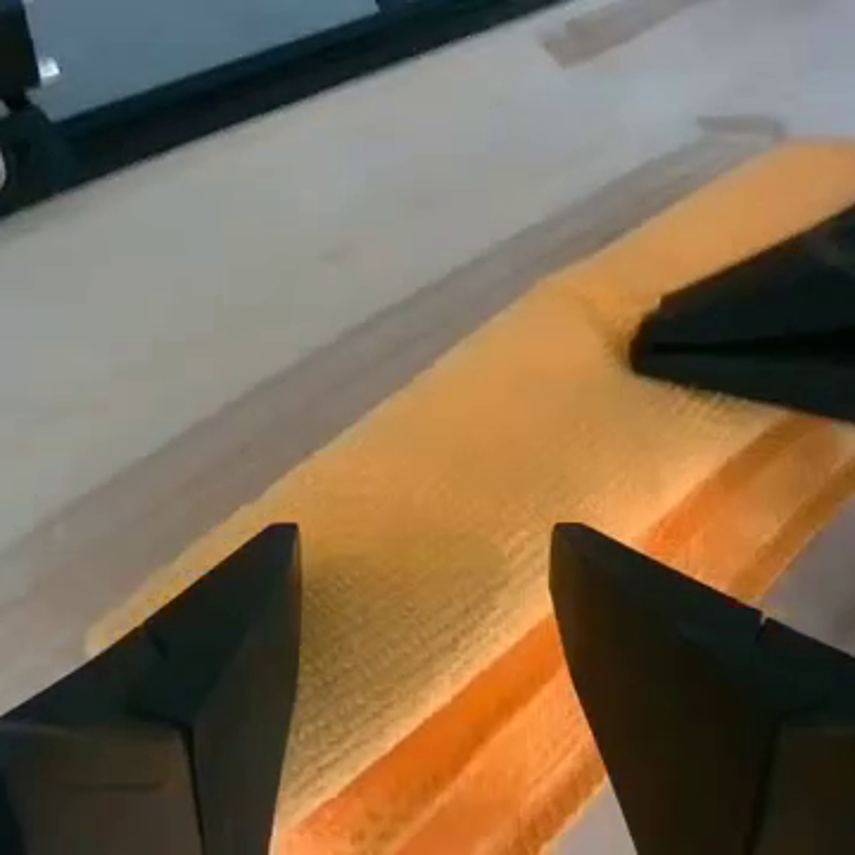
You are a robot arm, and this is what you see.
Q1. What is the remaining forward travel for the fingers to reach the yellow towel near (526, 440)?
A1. About 3.7 cm, forward only.

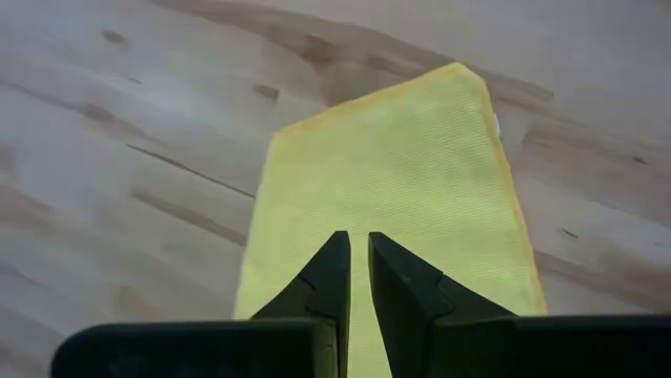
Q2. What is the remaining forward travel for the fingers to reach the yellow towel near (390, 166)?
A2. About 13.9 cm, forward only.

